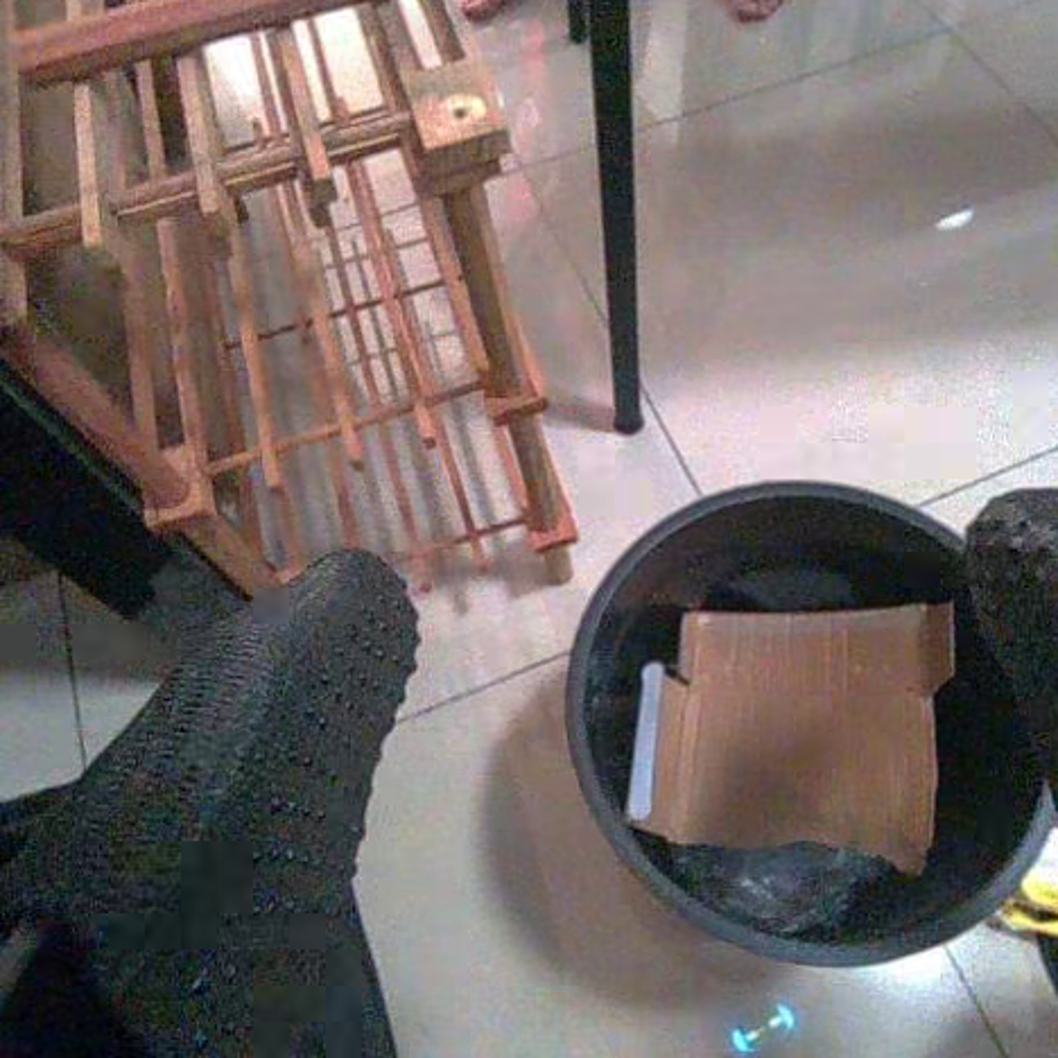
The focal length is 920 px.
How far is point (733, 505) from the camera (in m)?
0.516
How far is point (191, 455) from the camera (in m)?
0.501
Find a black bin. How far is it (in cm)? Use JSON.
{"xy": [778, 548], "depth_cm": 56.8}
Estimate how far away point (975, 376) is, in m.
0.825
